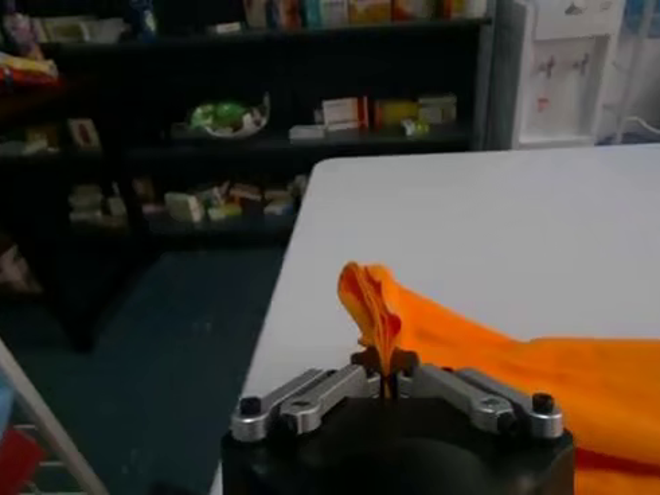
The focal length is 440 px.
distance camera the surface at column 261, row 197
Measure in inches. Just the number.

78.0

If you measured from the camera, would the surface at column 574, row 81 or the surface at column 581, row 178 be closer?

surface at column 581, row 178

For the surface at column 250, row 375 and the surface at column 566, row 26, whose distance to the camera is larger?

surface at column 566, row 26

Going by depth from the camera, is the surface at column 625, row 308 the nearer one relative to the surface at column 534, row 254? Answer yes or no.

yes

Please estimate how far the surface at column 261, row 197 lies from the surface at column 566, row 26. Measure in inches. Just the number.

51.2

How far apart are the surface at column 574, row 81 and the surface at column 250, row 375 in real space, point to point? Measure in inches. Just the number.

58.4

